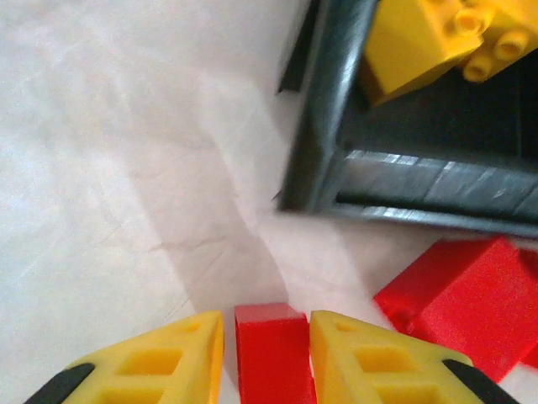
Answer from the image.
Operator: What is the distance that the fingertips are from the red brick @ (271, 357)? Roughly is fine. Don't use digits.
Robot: nine millimetres
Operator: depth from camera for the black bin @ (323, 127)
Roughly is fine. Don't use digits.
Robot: seventy-nine millimetres
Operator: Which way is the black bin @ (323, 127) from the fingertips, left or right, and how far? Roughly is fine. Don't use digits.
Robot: right: thirteen millimetres
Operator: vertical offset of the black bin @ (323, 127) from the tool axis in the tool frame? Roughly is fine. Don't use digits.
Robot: up: fifty-four millimetres
